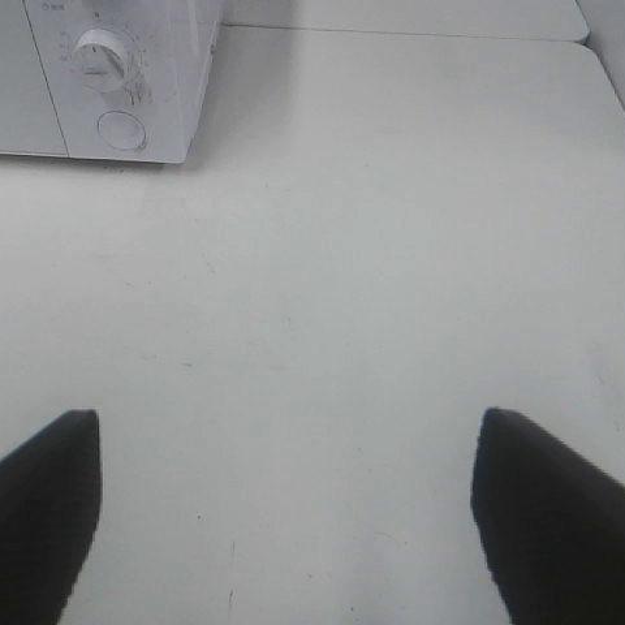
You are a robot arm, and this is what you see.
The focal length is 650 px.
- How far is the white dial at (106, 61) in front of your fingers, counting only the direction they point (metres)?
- 0.357 m ahead.
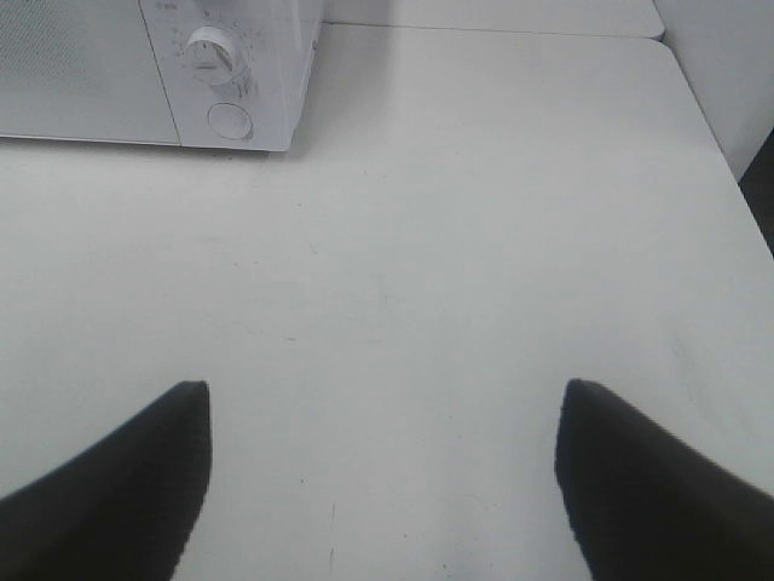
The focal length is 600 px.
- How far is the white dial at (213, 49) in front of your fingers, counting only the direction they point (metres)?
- 0.355 m ahead.
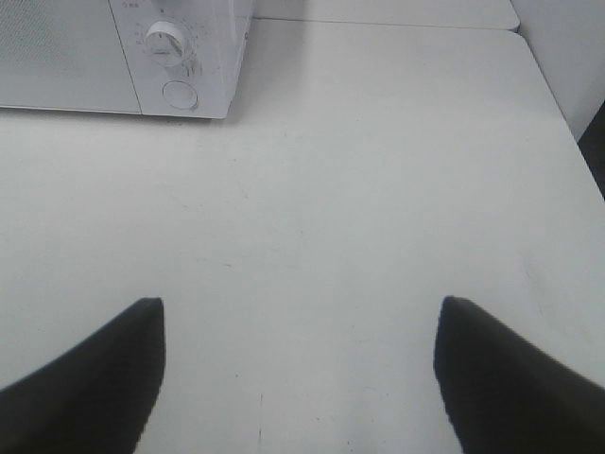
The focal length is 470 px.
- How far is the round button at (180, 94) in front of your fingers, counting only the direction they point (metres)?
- 0.405 m ahead.
